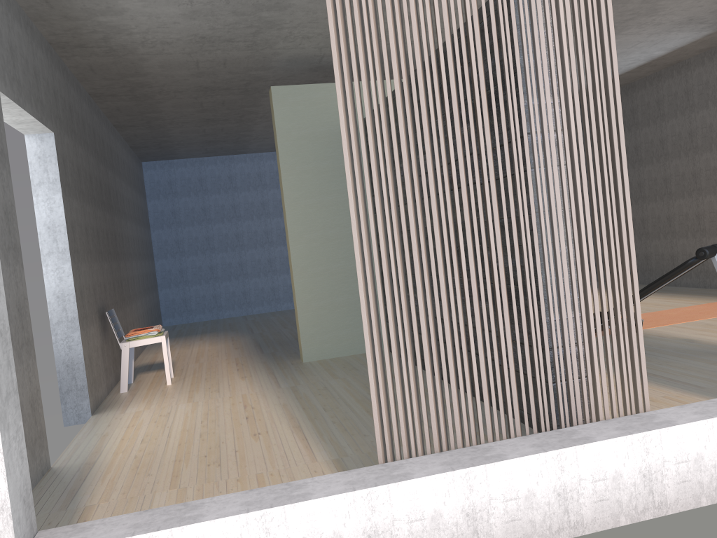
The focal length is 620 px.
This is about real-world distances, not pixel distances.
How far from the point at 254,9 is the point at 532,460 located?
367 cm

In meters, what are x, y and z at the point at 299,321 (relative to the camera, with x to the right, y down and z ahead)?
(-0.54, 0.48, 5.67)

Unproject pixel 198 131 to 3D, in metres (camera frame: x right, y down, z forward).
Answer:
(-2.16, -1.86, 8.38)

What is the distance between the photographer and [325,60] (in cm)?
584

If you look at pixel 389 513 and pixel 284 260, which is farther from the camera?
pixel 284 260

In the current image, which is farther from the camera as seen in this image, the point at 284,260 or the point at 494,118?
the point at 284,260

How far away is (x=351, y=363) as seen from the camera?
536 centimetres

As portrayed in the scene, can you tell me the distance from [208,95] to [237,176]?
4.10m

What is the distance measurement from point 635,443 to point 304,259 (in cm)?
385

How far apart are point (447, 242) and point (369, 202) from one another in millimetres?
317

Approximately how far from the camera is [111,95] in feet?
20.3

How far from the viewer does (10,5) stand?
372cm

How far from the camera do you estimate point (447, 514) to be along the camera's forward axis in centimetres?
202

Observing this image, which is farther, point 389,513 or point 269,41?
point 269,41

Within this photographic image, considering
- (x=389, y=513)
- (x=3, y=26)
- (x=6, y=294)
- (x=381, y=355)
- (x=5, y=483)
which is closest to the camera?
(x=5, y=483)

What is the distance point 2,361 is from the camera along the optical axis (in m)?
1.80

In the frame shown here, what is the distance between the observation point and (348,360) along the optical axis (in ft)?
18.2

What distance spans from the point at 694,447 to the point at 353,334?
377 cm

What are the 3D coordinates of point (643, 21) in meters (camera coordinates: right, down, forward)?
(2.63, -2.29, 5.74)

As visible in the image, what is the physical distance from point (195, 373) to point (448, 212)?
13.6 ft

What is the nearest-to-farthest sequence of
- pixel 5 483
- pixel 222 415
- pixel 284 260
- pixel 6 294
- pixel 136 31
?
pixel 5 483, pixel 6 294, pixel 222 415, pixel 136 31, pixel 284 260

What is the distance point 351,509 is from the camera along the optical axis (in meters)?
1.95

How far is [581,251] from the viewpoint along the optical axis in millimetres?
2372
